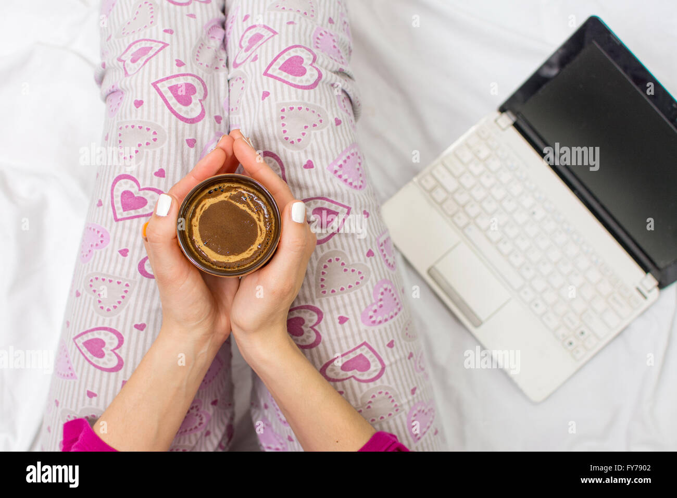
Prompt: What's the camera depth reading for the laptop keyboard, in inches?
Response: approx. 24.5 inches

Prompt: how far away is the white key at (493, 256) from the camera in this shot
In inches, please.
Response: approx. 24.6 inches

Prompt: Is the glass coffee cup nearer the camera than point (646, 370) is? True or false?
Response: true

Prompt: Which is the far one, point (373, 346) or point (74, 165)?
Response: point (74, 165)

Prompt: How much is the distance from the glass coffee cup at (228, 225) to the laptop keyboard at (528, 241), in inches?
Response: approx. 13.6 inches

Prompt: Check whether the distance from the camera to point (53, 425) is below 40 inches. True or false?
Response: true

